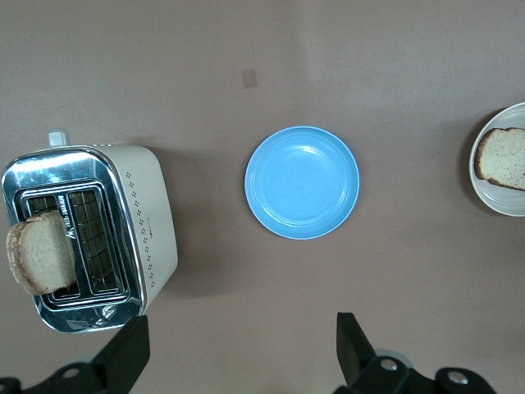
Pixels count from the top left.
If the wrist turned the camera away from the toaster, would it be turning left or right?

Right

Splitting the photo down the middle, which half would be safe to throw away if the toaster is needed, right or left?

Right

